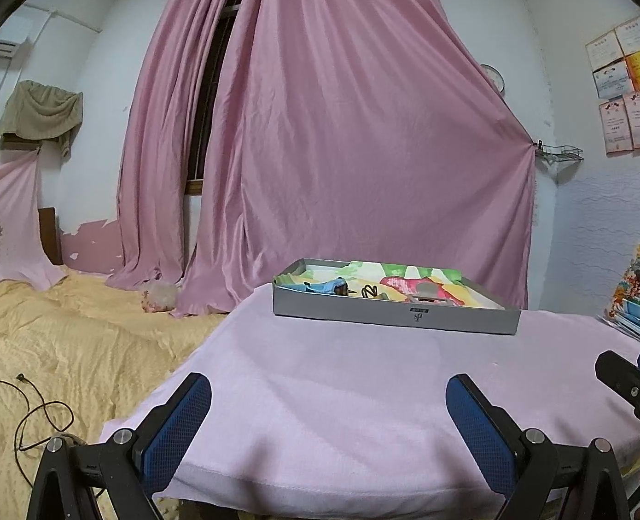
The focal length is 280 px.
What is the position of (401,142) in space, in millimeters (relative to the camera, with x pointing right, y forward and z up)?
(350, 1142, 527)

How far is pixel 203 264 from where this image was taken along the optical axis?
3.818ft

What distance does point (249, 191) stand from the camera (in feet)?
3.69

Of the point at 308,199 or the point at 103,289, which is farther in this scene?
the point at 103,289

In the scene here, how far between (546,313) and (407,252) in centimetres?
75.8

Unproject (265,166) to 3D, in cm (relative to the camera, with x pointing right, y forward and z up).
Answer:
(-22.6, 113.2, 39.7)

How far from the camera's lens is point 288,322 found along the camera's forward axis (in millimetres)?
325

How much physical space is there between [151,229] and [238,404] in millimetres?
1592

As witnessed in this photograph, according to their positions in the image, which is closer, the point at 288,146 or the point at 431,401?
the point at 431,401

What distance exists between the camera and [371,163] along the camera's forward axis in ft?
3.80

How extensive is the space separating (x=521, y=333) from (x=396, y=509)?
13.70 inches

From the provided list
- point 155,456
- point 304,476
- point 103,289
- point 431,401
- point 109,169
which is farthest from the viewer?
point 109,169

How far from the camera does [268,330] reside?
297 millimetres

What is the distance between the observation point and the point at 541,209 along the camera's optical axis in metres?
1.17

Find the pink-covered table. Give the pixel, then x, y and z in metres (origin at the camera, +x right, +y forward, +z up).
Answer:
(334, 389), at (0.010, 0.198, -0.097)

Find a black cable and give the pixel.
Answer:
(43,405)

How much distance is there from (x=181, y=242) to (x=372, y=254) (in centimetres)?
98.2

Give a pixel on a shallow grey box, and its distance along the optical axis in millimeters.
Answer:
(393, 317), 330 millimeters

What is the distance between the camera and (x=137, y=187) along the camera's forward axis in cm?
141.5

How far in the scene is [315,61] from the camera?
111.9cm

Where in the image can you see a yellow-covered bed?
[57,343]
